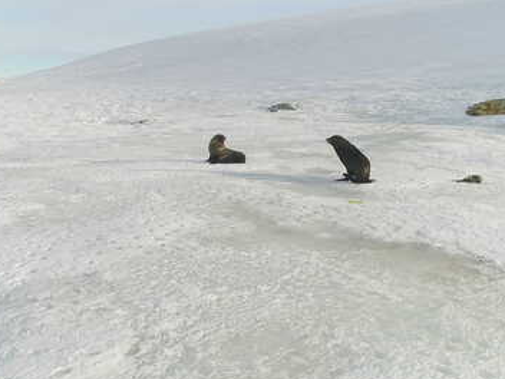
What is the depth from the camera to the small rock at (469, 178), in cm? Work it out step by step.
Opposite edges: (456, 180), (482, 181)
True span across the view ≈ 33.6 cm
Apparent span = √((482 − 456)² + (181 − 180)²) = 26 px
Focal length ≈ 550 px
Distance from the camera = focal length × true span ÷ apparent span = 550 × 33.6 ÷ 26 = 710.8 cm
